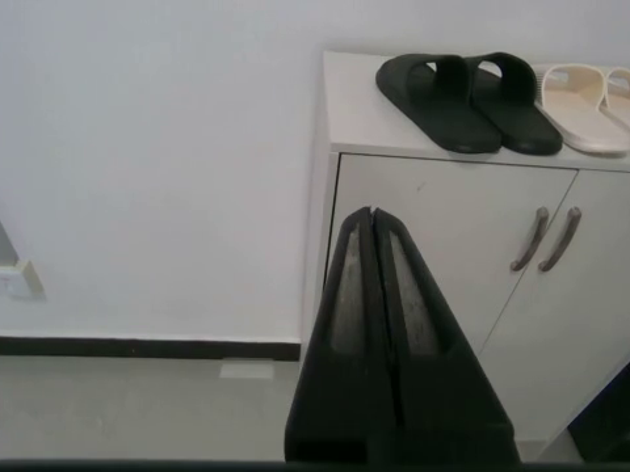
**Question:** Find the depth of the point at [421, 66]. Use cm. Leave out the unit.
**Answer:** 54.9

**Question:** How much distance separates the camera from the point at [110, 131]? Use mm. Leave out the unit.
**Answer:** 697

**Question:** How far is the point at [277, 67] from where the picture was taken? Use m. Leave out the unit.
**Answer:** 0.645

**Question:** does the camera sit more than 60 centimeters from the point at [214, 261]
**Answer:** yes

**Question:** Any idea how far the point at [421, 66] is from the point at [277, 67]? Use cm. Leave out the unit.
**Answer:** 22.0

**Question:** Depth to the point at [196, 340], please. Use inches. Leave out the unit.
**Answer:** 40.5

